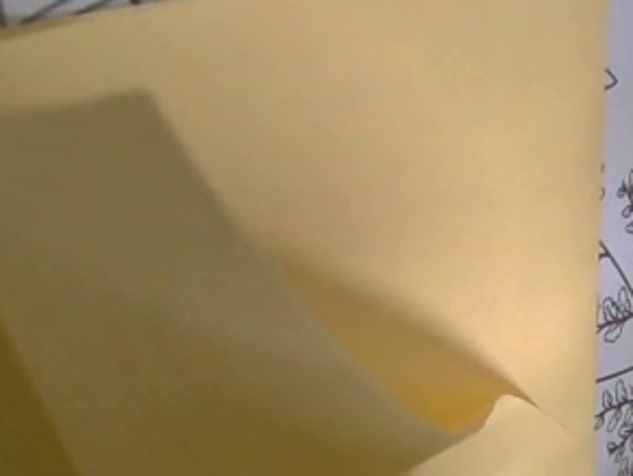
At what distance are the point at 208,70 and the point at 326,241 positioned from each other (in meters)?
0.019

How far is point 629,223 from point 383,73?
48mm

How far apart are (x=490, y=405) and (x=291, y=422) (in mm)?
29

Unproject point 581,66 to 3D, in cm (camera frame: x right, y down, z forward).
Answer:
(2.9, -1.9, 9.2)

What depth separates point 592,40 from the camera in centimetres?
9.2

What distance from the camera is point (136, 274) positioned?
0.066 m

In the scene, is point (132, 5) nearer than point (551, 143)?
Yes

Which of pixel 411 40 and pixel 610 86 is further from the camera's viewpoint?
pixel 610 86

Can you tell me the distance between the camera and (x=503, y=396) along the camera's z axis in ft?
0.322

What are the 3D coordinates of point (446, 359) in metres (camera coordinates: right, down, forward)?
(0.014, 0.013, 0.090)

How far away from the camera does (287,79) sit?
6.9cm

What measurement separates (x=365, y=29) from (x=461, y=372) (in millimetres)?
39

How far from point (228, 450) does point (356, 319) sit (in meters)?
0.017

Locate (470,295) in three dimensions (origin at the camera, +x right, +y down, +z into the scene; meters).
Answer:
(0.017, 0.006, 0.090)

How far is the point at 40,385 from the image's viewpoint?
6.3cm

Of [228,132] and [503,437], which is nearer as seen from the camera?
[228,132]

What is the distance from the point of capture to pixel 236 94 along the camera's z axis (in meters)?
0.067

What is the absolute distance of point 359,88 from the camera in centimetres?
7.4

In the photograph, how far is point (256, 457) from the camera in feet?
0.252

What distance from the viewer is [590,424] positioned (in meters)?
0.112
